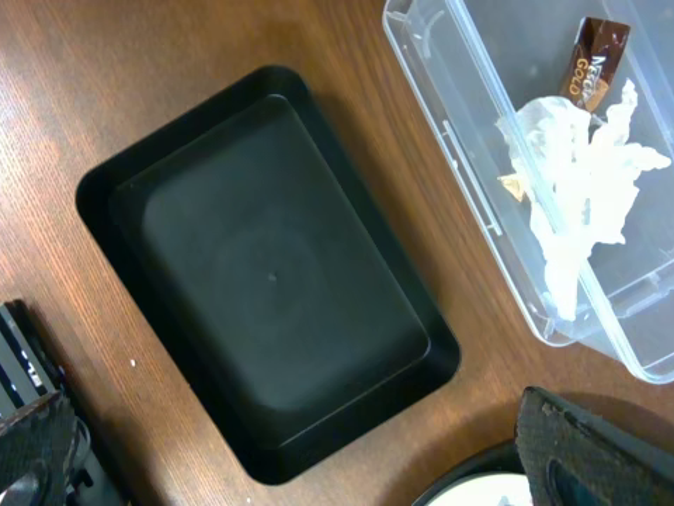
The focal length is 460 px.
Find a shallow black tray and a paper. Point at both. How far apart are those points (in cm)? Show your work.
Shallow black tray: at (240, 232), depth ≈ 36.6 cm
Paper: at (590, 169), depth ≈ 33.9 cm
Gap in the image plane ≈ 26.9 cm
Depth gap = 36.6 - 33.9 = 2.7 cm
Distance = √(gap in the image plane² + depth gap²) = √(26.9² + 2.7²) = 27.0 cm
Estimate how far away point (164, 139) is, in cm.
33.5
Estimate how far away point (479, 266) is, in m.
0.382
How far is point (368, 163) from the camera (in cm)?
37.2
